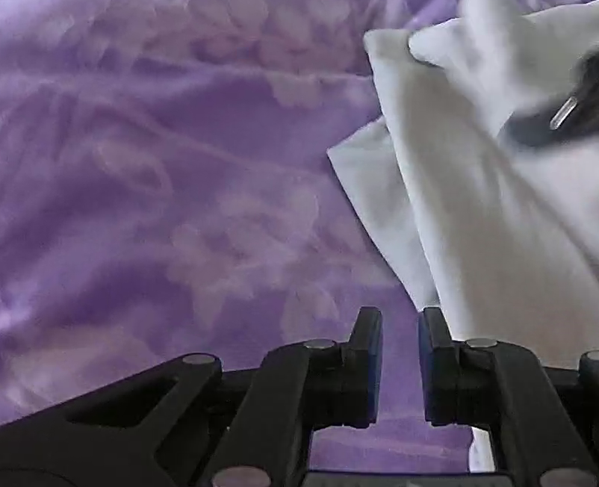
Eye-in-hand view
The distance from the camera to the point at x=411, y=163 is 29 cm.
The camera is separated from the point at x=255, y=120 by 32 cm.
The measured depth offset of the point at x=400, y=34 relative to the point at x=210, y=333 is 9 cm.
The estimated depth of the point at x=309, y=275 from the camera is 27 cm.
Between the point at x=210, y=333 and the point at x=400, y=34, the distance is 23 cm.
